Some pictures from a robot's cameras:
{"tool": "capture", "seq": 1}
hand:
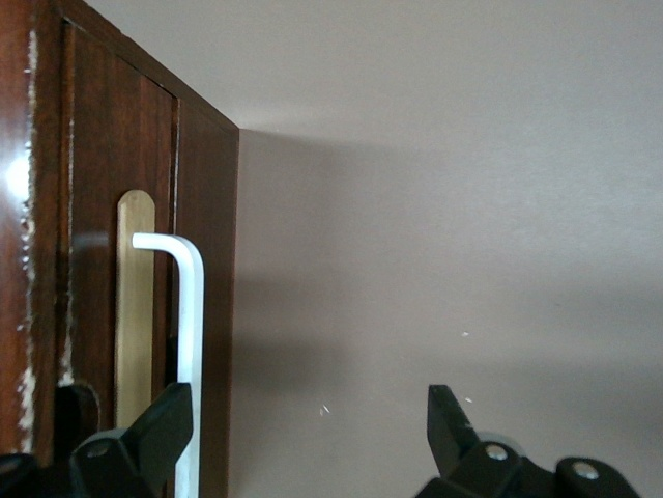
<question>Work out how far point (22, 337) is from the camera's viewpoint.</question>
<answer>The camera depth at point (22, 337) is 140 millimeters.</answer>
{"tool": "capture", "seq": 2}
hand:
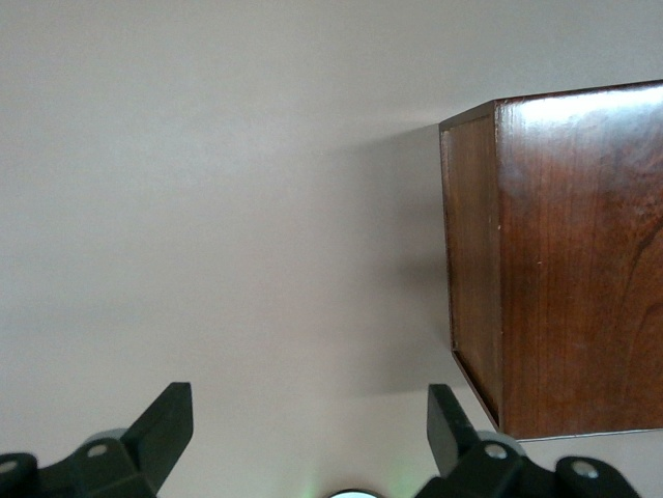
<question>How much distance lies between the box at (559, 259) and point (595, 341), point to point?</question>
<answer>The 3D distance between the box at (559, 259) and point (595, 341) comes to 93 millimeters.</answer>
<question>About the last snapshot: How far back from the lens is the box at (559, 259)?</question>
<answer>Measured from the camera, the box at (559, 259) is 375 millimeters away.</answer>
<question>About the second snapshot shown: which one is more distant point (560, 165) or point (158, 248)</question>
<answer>In terms of distance to the camera, between point (560, 165) and point (158, 248) the larger belongs to point (158, 248).</answer>
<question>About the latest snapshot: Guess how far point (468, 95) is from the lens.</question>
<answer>As far as I can tell, point (468, 95) is 545 millimeters from the camera.</answer>
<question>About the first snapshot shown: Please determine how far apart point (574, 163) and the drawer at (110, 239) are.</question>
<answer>distance from point (574, 163) to the drawer at (110, 239) is roughly 328 millimeters</answer>
